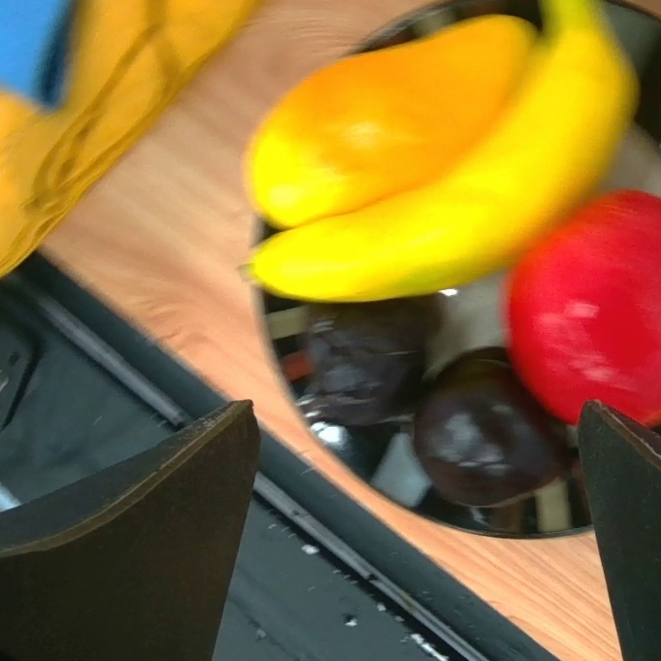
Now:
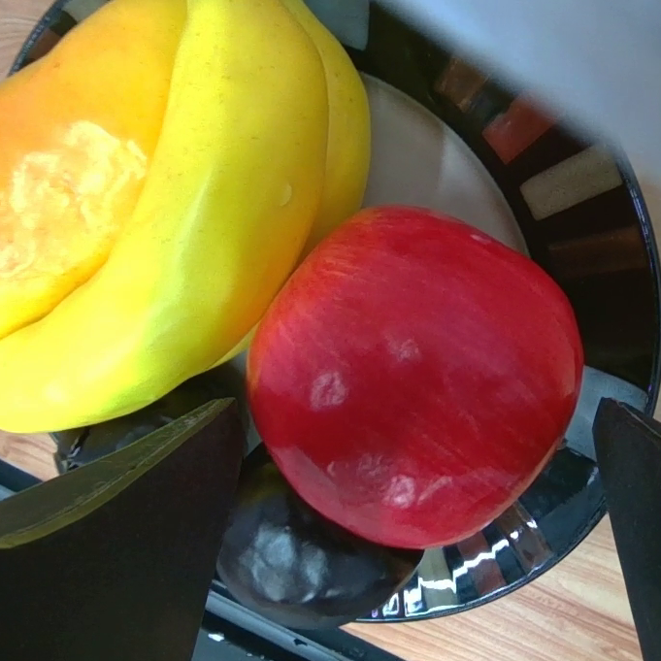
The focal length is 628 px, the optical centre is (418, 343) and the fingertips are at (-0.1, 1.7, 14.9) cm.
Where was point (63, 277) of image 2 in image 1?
[390, 184]
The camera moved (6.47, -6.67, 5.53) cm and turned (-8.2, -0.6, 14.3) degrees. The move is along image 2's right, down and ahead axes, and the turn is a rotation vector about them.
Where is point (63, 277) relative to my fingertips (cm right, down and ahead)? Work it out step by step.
In image 1: (390, 184)
Lens distortion: small
Corrected for the turn = (390, 184) rotated by (8.2, 0.6, -14.3) degrees = (344, 97)
Shift in x = 344 - 63 = 281 px
Pixels from centre = 344 - 418 = -74 px
Depth = (focal length · move right - pixels from centre · move ahead) / shift = (628 · 6.47 - (-74) · 5.53) / 281 = (4063.16 - (-409.22)) / 281 = 4472.38 / 281 = 15.9 cm
Right of the camera = (x - centre x) · depth / focal length = (63 - 418) · 15.9 / 628 = -9.0 cm
Down from the camera = (y - centre y) · depth / focal length = (277 - 343) · 15.9 / 628 = -1.7 cm
From the fingertips = (right, down, depth) - fingertips = (-9.0, -1.7, 15.9) - (-0.1, 1.7, 14.9) = (-8.9, -3.4, 1.0) cm
Would closing now pinch that exact spot? no
